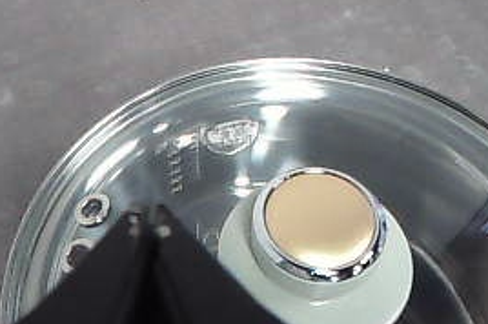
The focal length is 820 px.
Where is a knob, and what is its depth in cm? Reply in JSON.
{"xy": [321, 233], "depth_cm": 29.4}
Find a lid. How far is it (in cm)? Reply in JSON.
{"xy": [463, 230], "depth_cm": 39.3}
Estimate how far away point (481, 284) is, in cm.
38.8
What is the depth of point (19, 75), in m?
0.583
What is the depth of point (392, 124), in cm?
40.2
